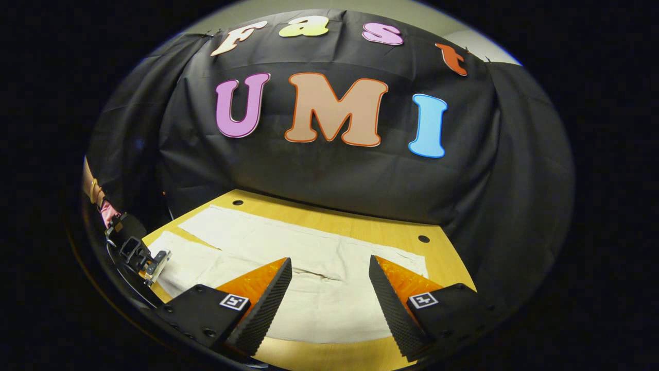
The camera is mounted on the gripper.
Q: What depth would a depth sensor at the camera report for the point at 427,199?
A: 61.4 cm
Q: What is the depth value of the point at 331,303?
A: 27.3 cm
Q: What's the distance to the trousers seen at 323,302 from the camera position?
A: 27.3 cm
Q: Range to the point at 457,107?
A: 45.3 cm
